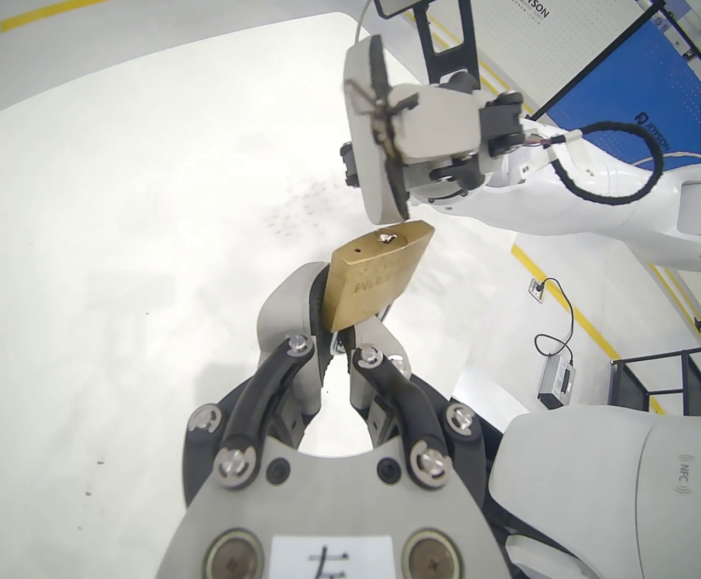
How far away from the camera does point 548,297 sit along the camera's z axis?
1.559 metres

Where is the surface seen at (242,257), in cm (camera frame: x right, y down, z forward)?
(-10.5, -3.4, 27.9)

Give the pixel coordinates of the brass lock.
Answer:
(378, 274)

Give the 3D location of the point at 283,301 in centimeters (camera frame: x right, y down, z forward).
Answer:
(-2.2, 0.5, 10.1)

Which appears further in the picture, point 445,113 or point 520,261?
point 520,261

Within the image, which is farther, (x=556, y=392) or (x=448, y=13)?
(x=448, y=13)

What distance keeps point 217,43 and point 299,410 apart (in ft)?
1.667

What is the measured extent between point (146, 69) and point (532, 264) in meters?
1.943

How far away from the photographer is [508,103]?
0.348 ft

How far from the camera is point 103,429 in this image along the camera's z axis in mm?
197

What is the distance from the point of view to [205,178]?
290mm

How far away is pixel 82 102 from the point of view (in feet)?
0.859

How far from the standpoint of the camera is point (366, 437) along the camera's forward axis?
27.8 centimetres

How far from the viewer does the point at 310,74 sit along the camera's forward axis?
40.8 cm

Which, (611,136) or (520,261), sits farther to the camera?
(611,136)

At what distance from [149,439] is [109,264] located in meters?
0.159

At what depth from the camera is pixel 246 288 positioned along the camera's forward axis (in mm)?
272

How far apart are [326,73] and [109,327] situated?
1.573 feet

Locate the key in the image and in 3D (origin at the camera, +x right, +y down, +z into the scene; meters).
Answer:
(381,111), at (0.012, -0.054, 0.079)
